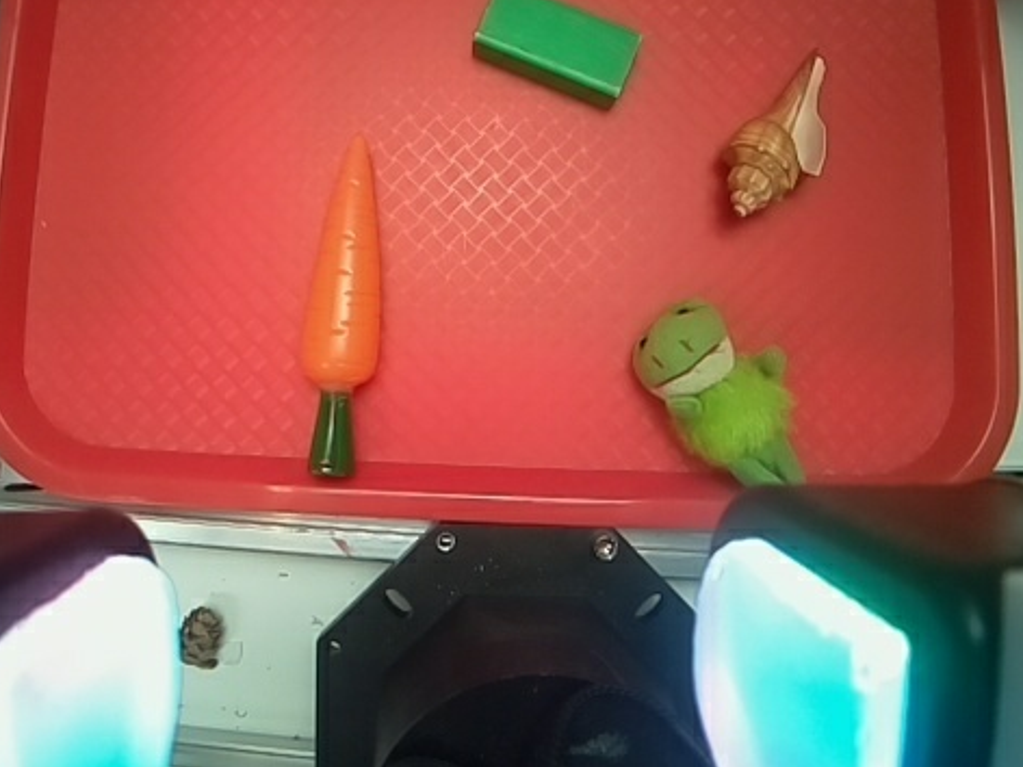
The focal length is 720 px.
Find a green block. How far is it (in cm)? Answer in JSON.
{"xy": [558, 40], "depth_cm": 28.1}
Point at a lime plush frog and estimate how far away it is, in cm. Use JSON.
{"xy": [711, 384], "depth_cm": 25.1}
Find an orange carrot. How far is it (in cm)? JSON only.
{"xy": [345, 297], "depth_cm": 27.4}
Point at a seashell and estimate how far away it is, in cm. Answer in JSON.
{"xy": [777, 146], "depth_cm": 25.8}
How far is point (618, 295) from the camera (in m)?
0.284
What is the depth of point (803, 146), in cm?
26.5
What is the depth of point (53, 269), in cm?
29.8
